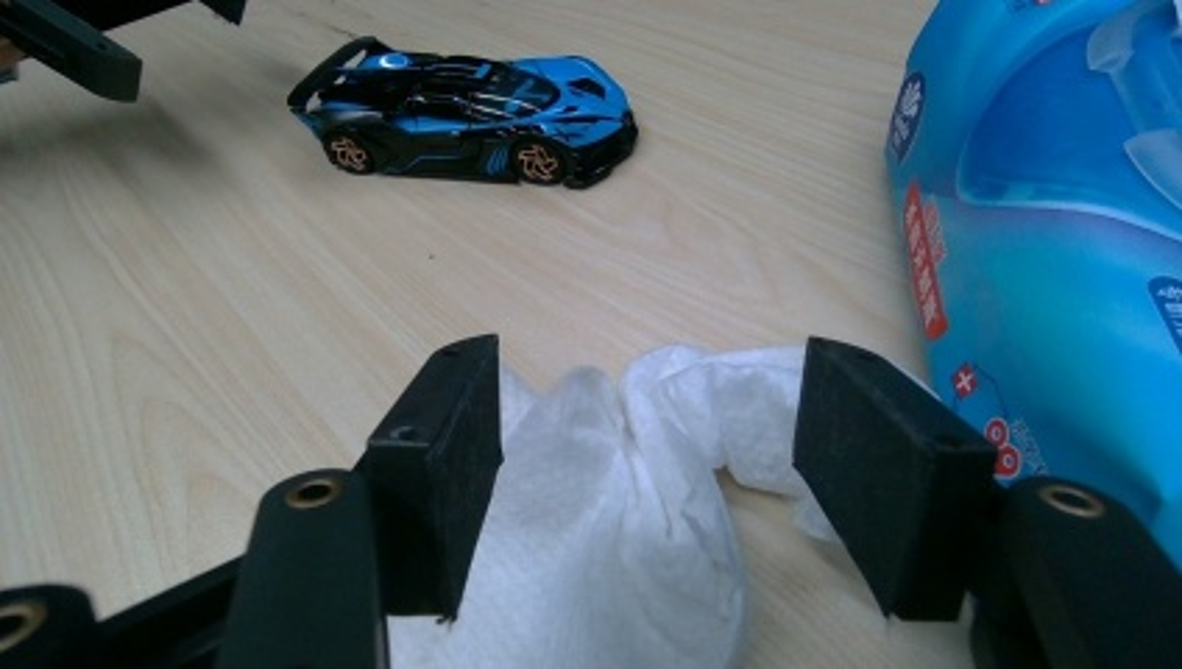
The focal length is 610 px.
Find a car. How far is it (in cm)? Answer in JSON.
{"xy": [466, 118], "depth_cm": 25.4}
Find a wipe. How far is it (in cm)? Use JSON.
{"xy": [614, 531], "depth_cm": 15.3}
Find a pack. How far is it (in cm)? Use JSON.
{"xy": [1046, 238], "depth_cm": 12.4}
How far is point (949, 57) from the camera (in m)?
0.181
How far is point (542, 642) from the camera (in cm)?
13.5
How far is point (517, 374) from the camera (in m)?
0.189
